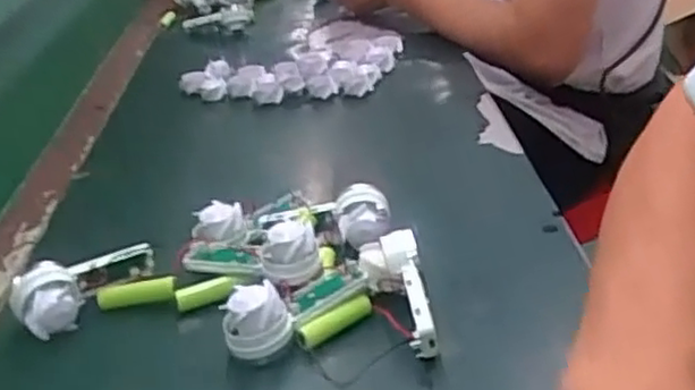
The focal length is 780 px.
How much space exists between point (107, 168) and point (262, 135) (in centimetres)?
15.0

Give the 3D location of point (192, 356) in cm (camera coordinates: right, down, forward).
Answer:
(-9.3, 9.6, 46.6)

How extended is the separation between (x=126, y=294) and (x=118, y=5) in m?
1.195

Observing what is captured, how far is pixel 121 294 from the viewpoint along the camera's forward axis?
1.658ft

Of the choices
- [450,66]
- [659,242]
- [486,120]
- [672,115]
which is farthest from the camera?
[450,66]

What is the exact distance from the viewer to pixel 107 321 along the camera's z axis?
0.498 m

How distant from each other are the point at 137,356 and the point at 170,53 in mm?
531

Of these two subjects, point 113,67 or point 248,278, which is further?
point 113,67

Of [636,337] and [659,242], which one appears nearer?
[636,337]

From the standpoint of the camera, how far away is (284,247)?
1.604 feet

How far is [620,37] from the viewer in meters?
0.956

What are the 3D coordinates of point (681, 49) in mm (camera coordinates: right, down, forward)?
(908, -396, 2111)

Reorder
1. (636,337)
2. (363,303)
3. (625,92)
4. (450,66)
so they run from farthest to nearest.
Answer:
1. (625,92)
2. (450,66)
3. (363,303)
4. (636,337)

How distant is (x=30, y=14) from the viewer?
149.2 centimetres

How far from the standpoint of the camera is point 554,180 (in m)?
1.013

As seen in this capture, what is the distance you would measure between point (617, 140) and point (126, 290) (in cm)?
72.4

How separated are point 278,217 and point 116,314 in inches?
5.06

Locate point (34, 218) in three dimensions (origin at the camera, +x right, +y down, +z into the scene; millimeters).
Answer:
(-257, 19, 638)

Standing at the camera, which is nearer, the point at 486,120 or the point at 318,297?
the point at 318,297

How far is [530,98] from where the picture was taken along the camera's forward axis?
3.270ft

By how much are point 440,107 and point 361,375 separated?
0.378 meters

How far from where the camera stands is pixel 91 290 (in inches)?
20.13

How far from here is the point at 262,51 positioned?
3.063 feet
